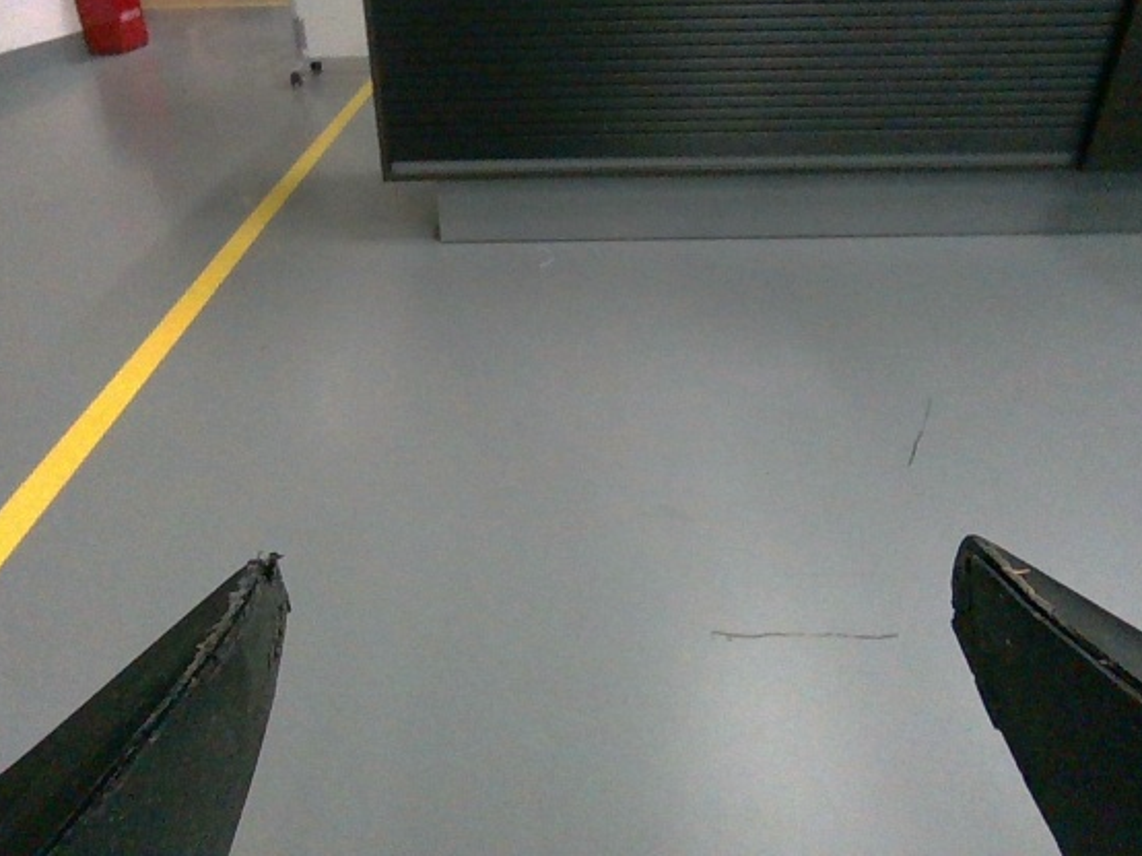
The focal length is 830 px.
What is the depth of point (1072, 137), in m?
1.58
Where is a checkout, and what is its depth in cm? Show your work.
Pixel: (749, 21)
Endpoints: (367, 22), (1124, 22)
Apparent span = 1124 - 367 = 757 px
Real span ≈ 137.3 cm
Distance from the camera = focal length × real span / apparent span = 830 × 137.3 / 757 = 150.5 cm
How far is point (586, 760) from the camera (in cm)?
72.7
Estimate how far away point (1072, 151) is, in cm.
159.9
